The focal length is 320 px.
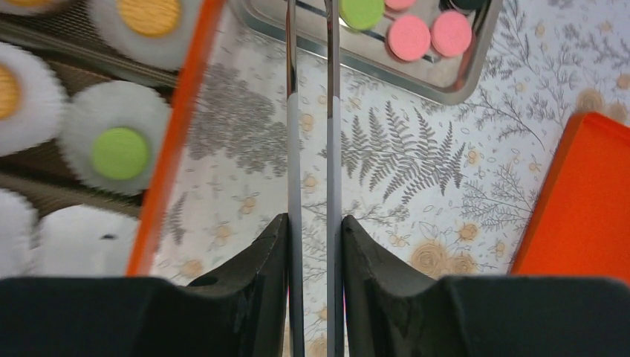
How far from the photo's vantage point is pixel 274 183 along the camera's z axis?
12.10 inches

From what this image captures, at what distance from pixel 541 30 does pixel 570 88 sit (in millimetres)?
75

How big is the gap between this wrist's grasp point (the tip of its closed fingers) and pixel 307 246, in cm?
17.3

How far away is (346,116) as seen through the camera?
317mm

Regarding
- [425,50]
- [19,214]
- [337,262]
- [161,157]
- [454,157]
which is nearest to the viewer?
[337,262]

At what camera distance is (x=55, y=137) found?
25.8 cm

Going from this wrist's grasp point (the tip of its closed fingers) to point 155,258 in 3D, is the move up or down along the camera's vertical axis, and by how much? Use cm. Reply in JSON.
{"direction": "down", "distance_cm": 5.1}

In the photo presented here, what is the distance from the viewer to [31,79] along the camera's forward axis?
0.827 feet

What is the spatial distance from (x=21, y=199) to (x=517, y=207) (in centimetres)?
47.6

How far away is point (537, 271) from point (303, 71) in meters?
0.338

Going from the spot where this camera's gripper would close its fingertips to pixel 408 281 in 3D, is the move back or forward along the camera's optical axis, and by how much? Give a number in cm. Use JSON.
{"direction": "back", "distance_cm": 7.6}

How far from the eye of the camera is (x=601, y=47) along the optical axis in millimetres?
368

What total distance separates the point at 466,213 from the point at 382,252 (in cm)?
28.8

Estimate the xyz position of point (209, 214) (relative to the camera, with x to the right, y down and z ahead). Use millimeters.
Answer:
(-101, 30, 298)

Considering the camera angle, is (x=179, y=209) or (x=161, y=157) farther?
(x=179, y=209)

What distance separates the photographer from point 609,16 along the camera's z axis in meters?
0.368

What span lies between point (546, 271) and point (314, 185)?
287 mm

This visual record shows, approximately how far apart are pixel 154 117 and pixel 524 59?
38.4 centimetres

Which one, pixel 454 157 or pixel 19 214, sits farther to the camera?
pixel 454 157

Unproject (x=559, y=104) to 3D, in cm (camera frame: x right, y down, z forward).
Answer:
(27.5, -8.8, 36.2)

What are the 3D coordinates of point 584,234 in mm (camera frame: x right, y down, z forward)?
(312, 61, 372)

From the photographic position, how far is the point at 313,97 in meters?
0.310

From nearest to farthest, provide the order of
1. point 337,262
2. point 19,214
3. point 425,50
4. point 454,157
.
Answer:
1. point 337,262
2. point 19,214
3. point 425,50
4. point 454,157

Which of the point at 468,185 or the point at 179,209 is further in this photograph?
the point at 468,185

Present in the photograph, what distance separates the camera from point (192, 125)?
290mm

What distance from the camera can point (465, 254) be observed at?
1.147ft

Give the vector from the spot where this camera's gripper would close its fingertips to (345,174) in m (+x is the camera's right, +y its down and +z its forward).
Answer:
(0.028, -0.026, 0.170)
